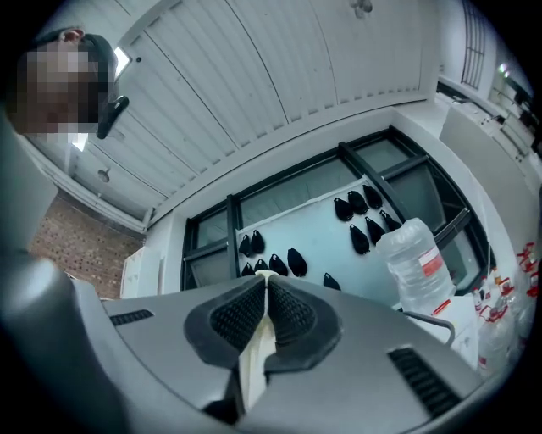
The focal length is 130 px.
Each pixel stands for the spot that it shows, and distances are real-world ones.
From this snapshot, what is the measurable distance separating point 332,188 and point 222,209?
161.6cm

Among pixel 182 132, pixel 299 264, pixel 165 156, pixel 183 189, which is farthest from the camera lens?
pixel 183 189

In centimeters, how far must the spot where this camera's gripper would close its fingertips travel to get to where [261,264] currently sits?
121.7

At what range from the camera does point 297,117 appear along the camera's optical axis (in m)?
1.38

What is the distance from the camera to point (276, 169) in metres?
1.63

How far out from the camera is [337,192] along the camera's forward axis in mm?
1267

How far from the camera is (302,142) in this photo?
4.539 feet

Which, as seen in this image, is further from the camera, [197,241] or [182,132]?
[197,241]

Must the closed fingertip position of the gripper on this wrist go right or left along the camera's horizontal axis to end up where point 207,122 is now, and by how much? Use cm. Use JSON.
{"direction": "left", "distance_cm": 70.4}

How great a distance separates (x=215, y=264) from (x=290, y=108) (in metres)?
2.17

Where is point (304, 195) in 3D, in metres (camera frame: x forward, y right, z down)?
(1.528, 0.434, -0.209)

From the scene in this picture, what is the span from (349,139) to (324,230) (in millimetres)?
1297

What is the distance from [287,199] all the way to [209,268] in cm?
139.3

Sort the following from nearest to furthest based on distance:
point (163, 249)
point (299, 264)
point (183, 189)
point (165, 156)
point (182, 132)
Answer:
point (299, 264)
point (182, 132)
point (165, 156)
point (163, 249)
point (183, 189)

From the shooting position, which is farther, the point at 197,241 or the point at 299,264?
the point at 197,241

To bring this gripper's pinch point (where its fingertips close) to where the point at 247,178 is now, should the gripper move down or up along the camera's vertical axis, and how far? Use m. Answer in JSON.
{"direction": "up", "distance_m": 0.505}

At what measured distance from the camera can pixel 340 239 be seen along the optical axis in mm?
1060

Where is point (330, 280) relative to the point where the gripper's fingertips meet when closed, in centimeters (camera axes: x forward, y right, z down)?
(77.6, 49.3, 48.8)

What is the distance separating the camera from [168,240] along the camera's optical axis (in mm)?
1539

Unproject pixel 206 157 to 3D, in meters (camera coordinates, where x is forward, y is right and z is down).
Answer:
(1.566, -0.856, -0.753)

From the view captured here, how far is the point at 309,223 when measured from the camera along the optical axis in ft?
4.12

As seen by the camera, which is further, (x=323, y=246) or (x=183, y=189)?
(x=183, y=189)

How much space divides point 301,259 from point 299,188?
908 mm

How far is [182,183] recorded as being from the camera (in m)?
1.79

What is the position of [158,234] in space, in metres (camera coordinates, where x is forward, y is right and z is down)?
(1.793, -1.903, 0.379)

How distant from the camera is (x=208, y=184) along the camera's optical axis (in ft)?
5.53

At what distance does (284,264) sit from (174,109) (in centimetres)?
199.2
